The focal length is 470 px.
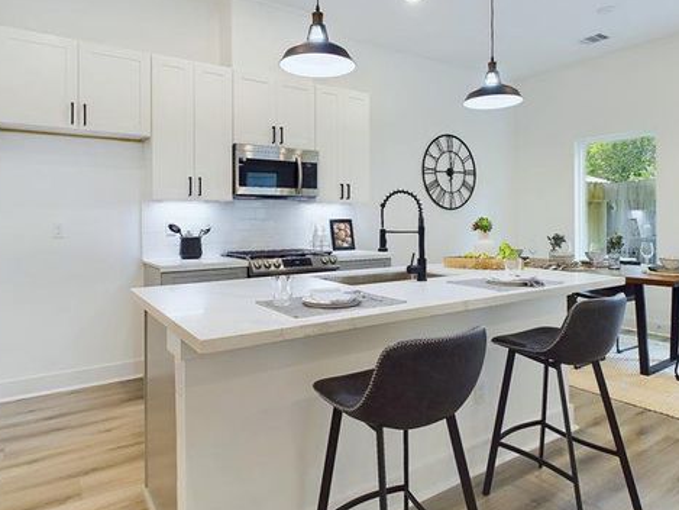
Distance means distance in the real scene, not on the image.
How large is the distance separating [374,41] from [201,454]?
4437 millimetres

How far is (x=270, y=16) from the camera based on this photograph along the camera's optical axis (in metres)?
4.01

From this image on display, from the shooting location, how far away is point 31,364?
347cm

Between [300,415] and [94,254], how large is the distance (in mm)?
2553

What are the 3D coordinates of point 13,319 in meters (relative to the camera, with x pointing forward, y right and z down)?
(3.39, -2.28, 0.43)

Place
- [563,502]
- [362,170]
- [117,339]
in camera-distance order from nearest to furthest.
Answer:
1. [563,502]
2. [117,339]
3. [362,170]

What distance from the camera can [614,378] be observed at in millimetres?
3705

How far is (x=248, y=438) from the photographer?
1736 millimetres

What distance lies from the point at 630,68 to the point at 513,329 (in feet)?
13.6

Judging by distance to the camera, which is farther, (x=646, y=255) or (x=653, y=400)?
(x=646, y=255)

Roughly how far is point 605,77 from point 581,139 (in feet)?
2.43

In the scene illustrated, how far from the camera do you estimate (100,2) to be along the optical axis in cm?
355

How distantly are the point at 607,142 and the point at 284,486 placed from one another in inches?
212

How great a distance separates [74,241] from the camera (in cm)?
355

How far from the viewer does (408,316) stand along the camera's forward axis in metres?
1.77

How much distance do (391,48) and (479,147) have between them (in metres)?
1.77

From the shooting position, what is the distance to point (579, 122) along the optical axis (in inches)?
216

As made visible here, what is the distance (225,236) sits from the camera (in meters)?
4.10

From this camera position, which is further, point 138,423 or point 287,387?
point 138,423

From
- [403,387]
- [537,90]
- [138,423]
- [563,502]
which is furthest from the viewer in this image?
[537,90]

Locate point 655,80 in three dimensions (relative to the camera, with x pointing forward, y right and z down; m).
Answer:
(4.76, 3.36, -1.87)

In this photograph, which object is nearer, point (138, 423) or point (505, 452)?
point (505, 452)

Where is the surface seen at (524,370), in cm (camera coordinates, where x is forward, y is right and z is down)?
(262, 103, 62)
